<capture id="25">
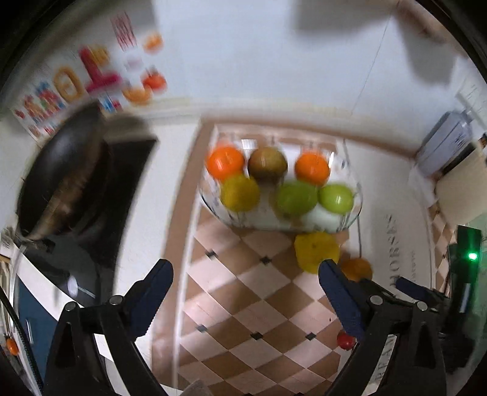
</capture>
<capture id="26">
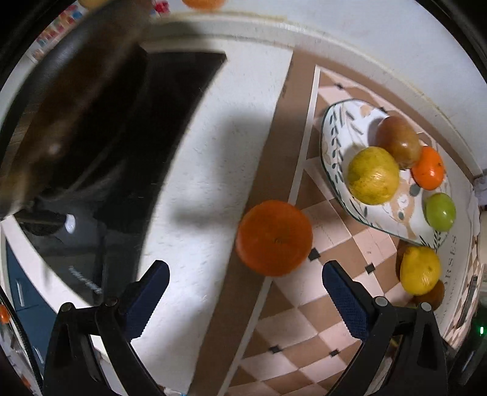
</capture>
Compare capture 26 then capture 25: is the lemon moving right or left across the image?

Left.

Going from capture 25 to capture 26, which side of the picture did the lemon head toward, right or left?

Right.

